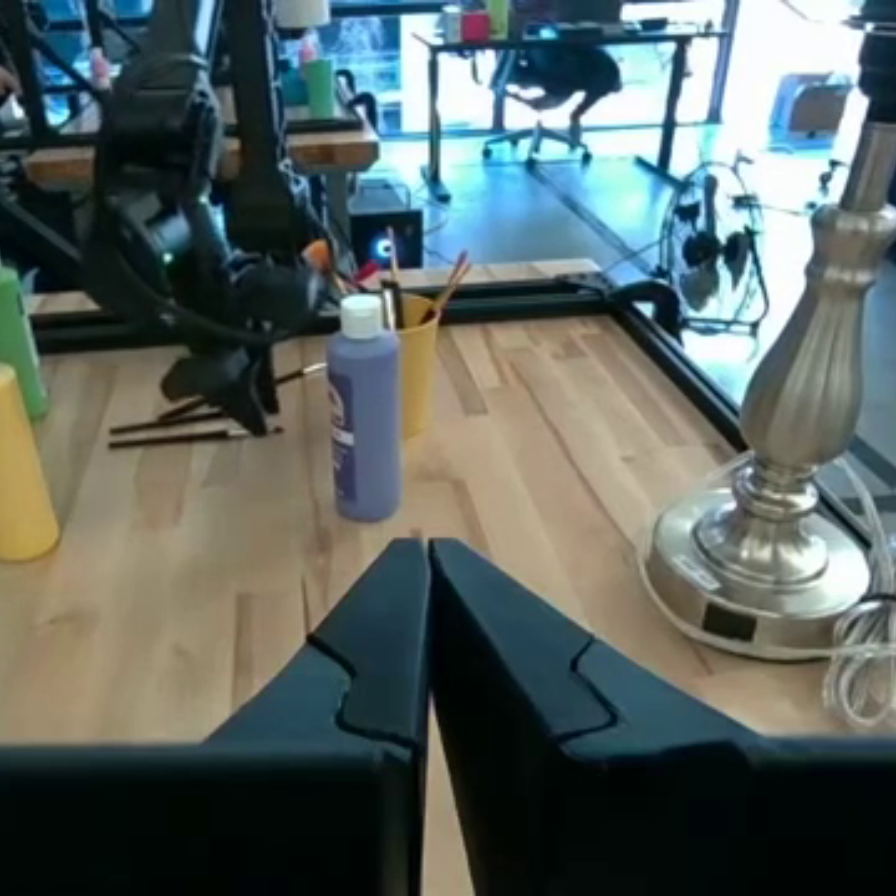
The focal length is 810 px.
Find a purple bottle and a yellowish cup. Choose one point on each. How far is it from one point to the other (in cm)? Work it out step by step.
Purple bottle: at (364, 364), depth ≈ 52.6 cm
Yellowish cup: at (421, 362), depth ≈ 65.2 cm
Difference in the image plane ≈ 4.8 cm
Depth difference = 65.2 − 52.6 = 12.6 cm
Straight-line distance = √(difference in the image plane² + depth difference²) = √(4.8² + 12.6²) = 13.5 cm
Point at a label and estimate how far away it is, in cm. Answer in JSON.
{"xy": [344, 444], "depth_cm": 56.9}
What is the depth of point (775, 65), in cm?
409.8
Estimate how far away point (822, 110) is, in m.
4.077
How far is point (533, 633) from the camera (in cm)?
7.7
